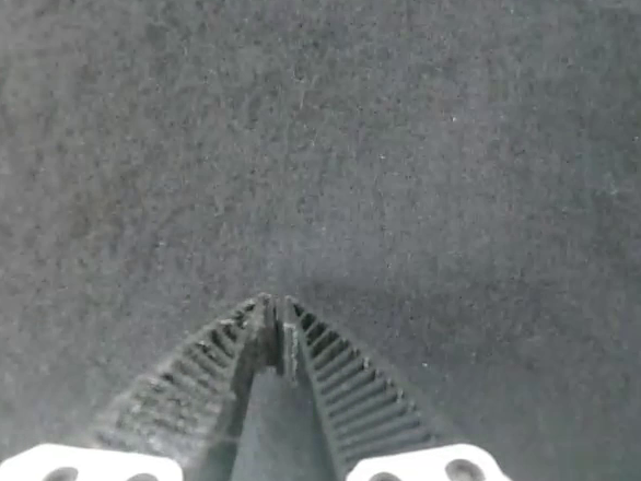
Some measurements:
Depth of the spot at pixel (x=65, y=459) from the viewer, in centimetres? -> 7.3 centimetres
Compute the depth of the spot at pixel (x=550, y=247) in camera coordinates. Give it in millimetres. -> 135 millimetres
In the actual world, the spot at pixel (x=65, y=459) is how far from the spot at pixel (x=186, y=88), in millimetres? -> 96 millimetres
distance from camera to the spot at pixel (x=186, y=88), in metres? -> 0.134 metres
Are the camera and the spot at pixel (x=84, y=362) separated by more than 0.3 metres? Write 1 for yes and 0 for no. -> 0
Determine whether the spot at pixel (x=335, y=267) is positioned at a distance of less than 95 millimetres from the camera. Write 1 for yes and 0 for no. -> 0
